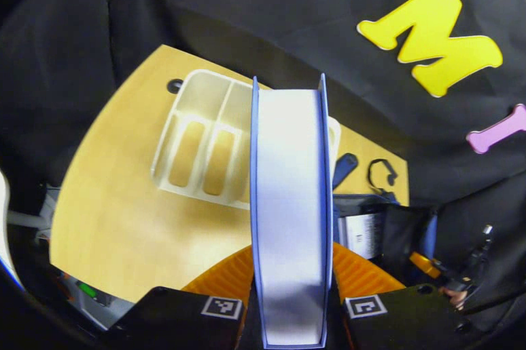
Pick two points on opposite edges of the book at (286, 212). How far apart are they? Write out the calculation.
Real size: about 4.1 cm
Edges: (251, 214), (332, 211)
Size in the image = sqrt((332 - 251)^2 + (214 - 211)^2) = 81 px
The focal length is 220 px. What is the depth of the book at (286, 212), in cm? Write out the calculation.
Depth = focal length * real size / size in the image = 220 * 4.1 / 81 = 11.1 cm
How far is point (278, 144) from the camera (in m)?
0.111
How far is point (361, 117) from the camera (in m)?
0.677
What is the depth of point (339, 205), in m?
0.555
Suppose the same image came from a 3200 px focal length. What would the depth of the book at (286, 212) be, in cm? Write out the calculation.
Depth = focal length * real size / size in the image = 3200 * 4.1 / 81 = 162.0 cm
